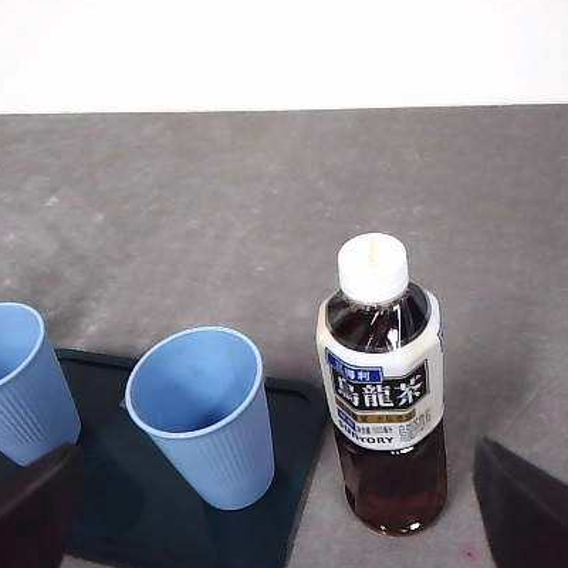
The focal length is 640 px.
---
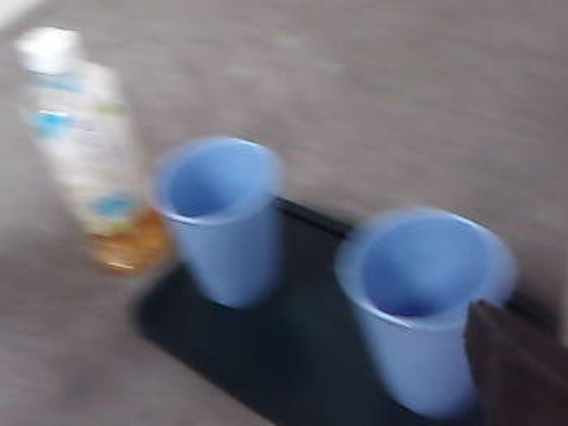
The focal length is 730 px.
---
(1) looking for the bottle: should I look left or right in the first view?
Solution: right
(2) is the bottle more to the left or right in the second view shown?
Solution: left
